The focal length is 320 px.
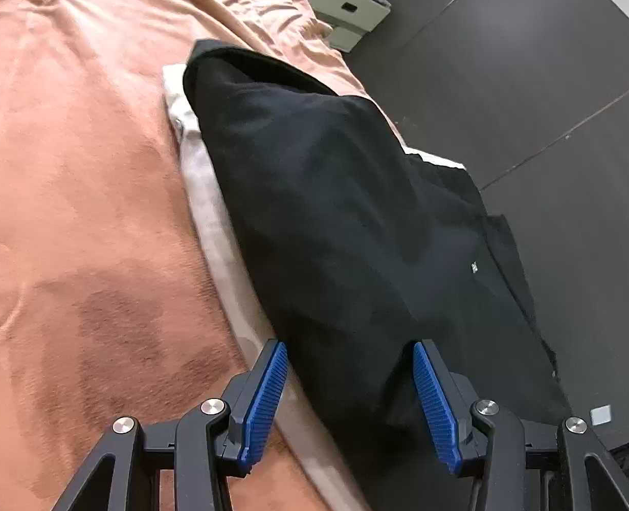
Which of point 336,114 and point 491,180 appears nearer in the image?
point 336,114

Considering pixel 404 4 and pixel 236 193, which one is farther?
pixel 404 4

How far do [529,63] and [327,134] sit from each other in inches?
44.33

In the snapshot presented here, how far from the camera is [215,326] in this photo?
16.3cm

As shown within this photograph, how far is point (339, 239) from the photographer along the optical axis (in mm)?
111

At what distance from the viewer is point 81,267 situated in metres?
0.14

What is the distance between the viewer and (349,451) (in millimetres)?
122

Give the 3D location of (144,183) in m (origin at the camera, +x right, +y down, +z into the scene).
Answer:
(-0.108, -0.046, 0.177)

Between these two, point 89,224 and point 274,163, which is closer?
point 274,163

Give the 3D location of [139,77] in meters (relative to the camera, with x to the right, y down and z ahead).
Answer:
(-0.151, -0.149, 0.205)

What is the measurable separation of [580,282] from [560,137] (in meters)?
0.49

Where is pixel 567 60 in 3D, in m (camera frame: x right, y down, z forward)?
(0.800, -0.661, 0.630)

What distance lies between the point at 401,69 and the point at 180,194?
126.5 centimetres

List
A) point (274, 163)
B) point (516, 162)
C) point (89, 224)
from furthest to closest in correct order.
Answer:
point (516, 162) → point (89, 224) → point (274, 163)

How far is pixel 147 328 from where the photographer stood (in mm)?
145

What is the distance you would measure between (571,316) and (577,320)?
0.094 feet

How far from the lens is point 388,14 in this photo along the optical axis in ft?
3.50

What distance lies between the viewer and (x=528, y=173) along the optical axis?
2.835 feet

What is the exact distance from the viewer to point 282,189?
0.11 metres

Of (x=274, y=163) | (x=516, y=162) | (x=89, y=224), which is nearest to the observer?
(x=274, y=163)

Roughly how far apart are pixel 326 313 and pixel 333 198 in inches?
1.62

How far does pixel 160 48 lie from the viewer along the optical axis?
0.748 ft

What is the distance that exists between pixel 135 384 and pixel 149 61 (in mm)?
259
